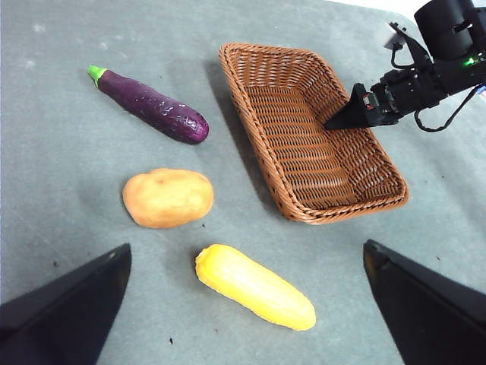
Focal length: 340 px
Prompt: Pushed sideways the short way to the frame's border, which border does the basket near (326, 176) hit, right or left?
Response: right

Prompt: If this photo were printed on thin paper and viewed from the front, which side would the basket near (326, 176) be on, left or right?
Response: right

